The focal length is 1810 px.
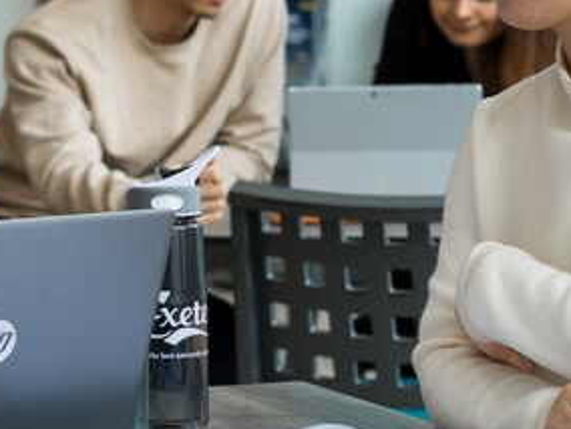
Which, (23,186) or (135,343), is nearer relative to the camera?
(135,343)

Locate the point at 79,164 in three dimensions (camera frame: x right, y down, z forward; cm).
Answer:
(-37, -9, 329)

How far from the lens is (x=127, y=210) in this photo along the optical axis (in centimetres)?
158

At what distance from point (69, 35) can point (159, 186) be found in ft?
6.33

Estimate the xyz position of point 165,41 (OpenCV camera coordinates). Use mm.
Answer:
(-238, -346, 3632)

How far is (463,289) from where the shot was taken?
1605mm

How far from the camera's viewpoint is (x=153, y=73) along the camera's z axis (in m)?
3.58

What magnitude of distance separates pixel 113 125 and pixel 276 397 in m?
1.72

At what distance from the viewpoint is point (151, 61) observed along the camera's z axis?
11.8 ft

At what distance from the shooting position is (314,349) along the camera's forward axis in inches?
96.2

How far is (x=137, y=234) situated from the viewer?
60.0 inches

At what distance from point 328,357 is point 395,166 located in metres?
0.66

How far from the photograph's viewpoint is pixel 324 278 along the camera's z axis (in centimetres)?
241

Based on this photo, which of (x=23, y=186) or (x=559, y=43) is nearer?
(x=559, y=43)

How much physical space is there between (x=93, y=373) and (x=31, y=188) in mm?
2068

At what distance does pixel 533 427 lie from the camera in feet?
5.04

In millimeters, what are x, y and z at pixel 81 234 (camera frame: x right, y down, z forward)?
(-166, 17, 1481)

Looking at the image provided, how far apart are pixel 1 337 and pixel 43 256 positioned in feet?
0.24

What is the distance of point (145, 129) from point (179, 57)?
164 mm

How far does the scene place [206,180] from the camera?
9.23 ft
